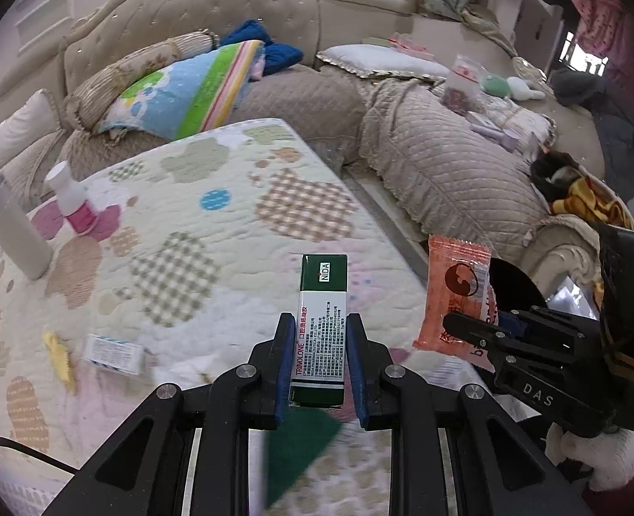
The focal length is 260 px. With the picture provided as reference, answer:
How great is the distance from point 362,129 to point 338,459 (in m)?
1.142

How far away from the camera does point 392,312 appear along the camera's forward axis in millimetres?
255

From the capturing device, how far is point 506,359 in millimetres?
110

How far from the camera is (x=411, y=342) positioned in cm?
23.7

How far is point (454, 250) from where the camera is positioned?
0.161 m

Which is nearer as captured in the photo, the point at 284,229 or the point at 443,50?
the point at 284,229

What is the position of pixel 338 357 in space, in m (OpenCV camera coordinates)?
(0.010, 0.045, 0.113)

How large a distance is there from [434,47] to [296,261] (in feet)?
5.783

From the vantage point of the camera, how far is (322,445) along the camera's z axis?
15.6 centimetres

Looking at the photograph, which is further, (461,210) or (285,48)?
(285,48)

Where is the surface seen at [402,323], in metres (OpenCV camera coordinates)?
(0.085, 0.065, 0.249)

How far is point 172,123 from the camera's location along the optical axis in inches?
27.45

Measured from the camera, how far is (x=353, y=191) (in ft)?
3.656

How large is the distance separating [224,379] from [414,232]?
1.014 meters

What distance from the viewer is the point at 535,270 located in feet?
1.833

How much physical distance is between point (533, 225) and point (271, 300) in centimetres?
71.9

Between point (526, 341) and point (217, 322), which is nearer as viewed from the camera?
point (526, 341)

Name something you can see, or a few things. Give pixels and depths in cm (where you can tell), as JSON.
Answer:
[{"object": "quilted table", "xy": [237, 219], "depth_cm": 30.7}, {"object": "green sponge", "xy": [301, 438], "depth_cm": 15.8}, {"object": "grey tumbler", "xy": [10, 232]}, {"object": "yellow scrap", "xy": [59, 358]}, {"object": "small white box", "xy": [115, 354], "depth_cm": 16.9}, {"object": "beige sofa", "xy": [452, 180], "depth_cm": 74.4}]
